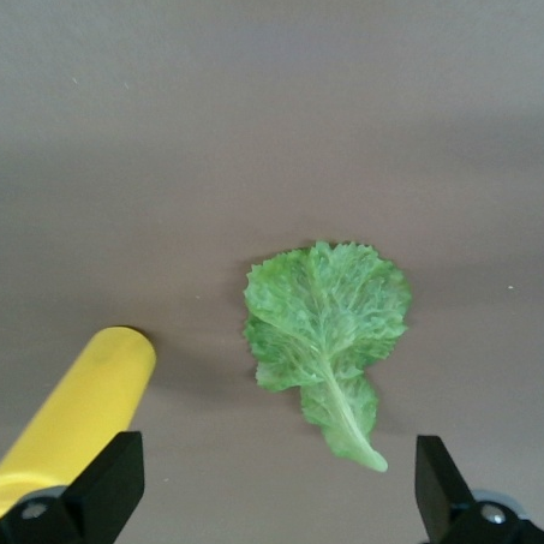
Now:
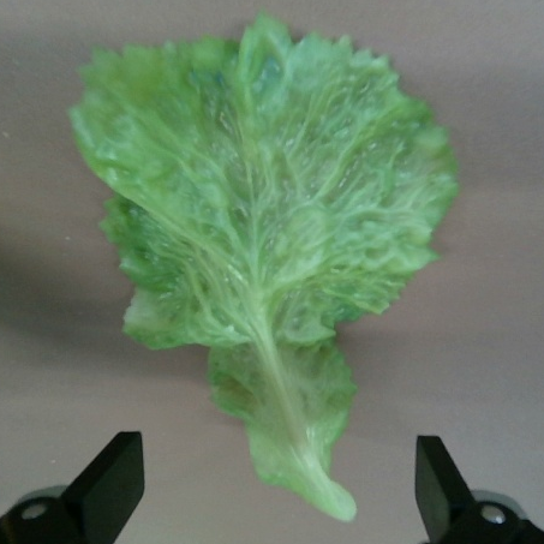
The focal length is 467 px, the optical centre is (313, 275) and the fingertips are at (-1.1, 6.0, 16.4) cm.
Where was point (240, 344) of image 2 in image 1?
[318, 383]
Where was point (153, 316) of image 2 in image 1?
[269, 375]
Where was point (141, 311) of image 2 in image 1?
[263, 373]
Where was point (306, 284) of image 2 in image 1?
[347, 349]
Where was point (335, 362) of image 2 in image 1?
[365, 387]
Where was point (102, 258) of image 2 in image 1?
[240, 349]
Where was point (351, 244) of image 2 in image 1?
[366, 328]
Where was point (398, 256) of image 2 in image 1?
[389, 330]
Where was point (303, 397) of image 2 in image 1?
[351, 407]
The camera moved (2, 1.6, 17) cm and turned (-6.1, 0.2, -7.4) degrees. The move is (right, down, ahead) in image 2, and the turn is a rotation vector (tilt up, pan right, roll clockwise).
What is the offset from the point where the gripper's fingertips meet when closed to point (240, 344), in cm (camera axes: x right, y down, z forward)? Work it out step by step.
In image 1: (318, 383)
Lens distortion: small
With the camera's turn undone = (318, 383) rotated by (6.1, -0.2, 7.4) degrees = (306, 331)
Disparity in x = 306 − 240 = 66 px
Pixels from centre = 306 − 313 = -7 px
Depth = (focal length × move right − pixels from centre × move ahead) / disparity = (467 × 2 − (-7) × 17) / 66 = (934 − (-119)) / 66 = 1053 / 66 = 16.0 cm
Right of the camera = (x − centre x) × depth / focal length = (240 − 313) × 16.0 / 467 = -2.5 cm
Down from the camera = (y − centre y) × depth / focal length = (344 − 275) × 16.0 / 467 = 2.4 cm
Offset = (right, down, depth) − fingertips = (-2.5, 2.4, 16.0) − (-1.1, 6.0, 16.4) = (-1.4, -3.6, -0.4) cm
Between the fingers? no
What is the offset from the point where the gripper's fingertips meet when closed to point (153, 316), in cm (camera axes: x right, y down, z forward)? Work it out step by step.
In image 1: (269, 375)
Lens distortion: small
With the camera's turn undone = (269, 375) rotated by (6.1, -0.2, 7.4) degrees = (259, 318)
Disparity in x = 259 − 153 = 106 px
Pixels from centre = 259 − 313 = -54 px
Depth = (focal length × move right − pixels from centre × move ahead) / disparity = (467 × 2 − (-54) × 17) / 106 = (934 − (-918)) / 106 = 1852 / 106 = 17.5 cm
Right of the camera = (x − centre x) × depth / focal length = (153 − 313) × 17.5 / 467 = -6.0 cm
Down from the camera = (y − centre y) × depth / focal length = (316 − 275) × 17.5 / 467 = 1.5 cm
Offset = (right, down, depth) − fingertips = (-6.0, 1.5, 17.5) − (-1.1, 6.0, 16.4) = (-4.9, -4.5, 1.1) cm
Between the fingers? no
